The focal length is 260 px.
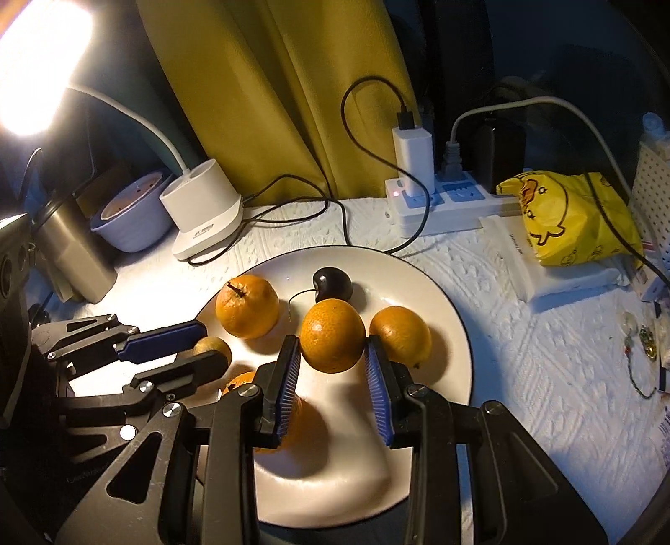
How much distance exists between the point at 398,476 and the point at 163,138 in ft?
1.204

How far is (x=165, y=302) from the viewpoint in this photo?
231 millimetres

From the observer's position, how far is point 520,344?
0.128 metres

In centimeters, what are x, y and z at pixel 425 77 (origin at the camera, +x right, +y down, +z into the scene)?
(10.3, -21.5, 20.8)

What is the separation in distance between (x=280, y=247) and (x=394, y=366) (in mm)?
185

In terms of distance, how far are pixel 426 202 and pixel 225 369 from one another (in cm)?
19.9

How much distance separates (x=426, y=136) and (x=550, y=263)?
0.451ft

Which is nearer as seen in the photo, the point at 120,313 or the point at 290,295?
the point at 290,295

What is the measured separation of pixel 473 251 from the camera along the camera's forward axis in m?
0.190

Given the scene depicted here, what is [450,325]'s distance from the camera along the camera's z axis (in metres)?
0.127

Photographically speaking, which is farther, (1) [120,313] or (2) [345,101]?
(1) [120,313]

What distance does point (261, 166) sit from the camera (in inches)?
11.29

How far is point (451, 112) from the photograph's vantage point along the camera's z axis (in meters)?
0.215

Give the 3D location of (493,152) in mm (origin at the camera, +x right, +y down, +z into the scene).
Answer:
(136, -102, 168)

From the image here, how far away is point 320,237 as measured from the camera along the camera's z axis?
9.84 inches

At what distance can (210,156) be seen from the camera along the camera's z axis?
0.283 m

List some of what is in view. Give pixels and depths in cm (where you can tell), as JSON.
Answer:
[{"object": "lilac bowl", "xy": [130, 218], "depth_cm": 25.2}, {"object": "orange", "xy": [333, 336], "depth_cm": 10.9}, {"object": "small brownish-green fruit", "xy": [211, 344]}, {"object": "white plate", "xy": [444, 302], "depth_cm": 13.4}, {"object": "dark cherry", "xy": [332, 285], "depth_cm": 16.6}, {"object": "yellow duck bag", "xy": [570, 218]}]

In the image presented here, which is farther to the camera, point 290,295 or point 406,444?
point 290,295
